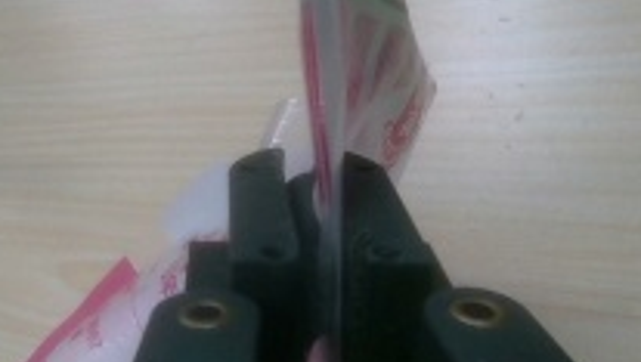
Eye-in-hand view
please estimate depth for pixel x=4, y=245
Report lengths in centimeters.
Its depth is about 27.4 cm.
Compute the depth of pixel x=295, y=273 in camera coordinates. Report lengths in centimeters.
It's about 7.7 cm away.
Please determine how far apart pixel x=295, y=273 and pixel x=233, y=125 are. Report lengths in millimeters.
My estimate is 226 mm.
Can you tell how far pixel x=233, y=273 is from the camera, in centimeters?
7.7 cm or so.
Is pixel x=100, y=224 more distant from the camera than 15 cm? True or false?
true
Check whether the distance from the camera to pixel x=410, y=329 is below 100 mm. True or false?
true
